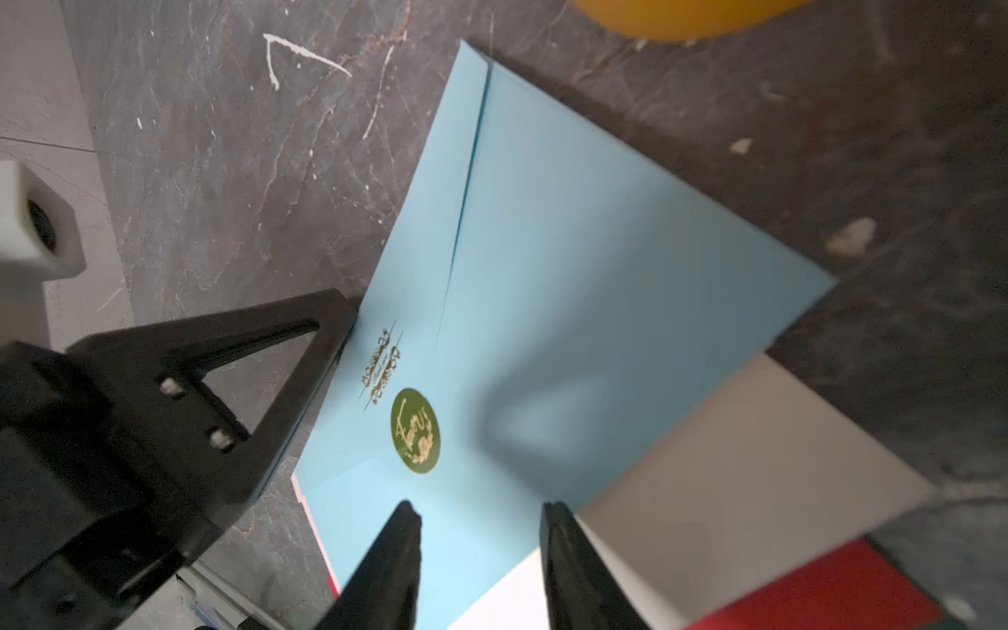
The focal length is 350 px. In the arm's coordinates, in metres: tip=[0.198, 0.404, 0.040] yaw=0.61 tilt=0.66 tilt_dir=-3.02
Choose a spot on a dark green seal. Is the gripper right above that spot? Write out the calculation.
Dark green seal: pixel (415, 421)
Spot straight below the gripper: (532, 469)
Error right in the picture ≈ -0.054 m
Error up in the picture ≈ 0.001 m
Picture right, in the arm's axes = (cos(yaw), sin(yaw)) = (cos(0.61), sin(0.61)) = (0.820, 0.573)
Picture up, in the arm's axes = (-sin(yaw), cos(yaw)) = (-0.573, 0.820)
Move = error right · picture right + error up · picture up = -0.054 · (0.820, 0.573) + 0.001 · (-0.573, 0.820) = (-0.045, -0.030) m
Target = tip + move = (0.198, 0.404) + (-0.045, -0.030) = (0.153, 0.374) m
Distance to move = √((-0.045)² + (-0.030)²) = 0.054 m
Lined up (within 0.02 m)? 0.054 ≥ 0.02, so no
